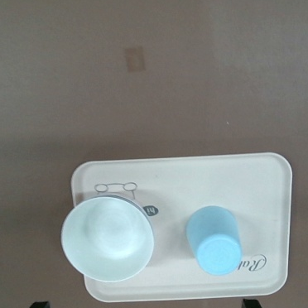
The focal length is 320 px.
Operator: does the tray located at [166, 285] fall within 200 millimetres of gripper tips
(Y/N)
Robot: N
